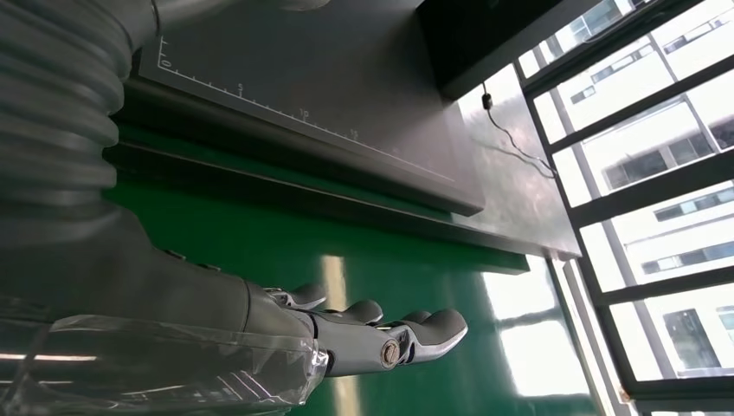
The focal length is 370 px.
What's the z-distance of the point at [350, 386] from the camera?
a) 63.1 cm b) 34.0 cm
b
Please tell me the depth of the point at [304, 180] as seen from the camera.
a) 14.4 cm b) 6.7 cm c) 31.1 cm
c
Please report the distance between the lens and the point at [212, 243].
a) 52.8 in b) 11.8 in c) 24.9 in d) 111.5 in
b
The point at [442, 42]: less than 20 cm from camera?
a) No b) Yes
a
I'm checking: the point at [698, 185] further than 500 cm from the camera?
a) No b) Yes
a
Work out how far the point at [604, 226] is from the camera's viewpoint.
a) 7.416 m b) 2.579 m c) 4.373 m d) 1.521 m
b
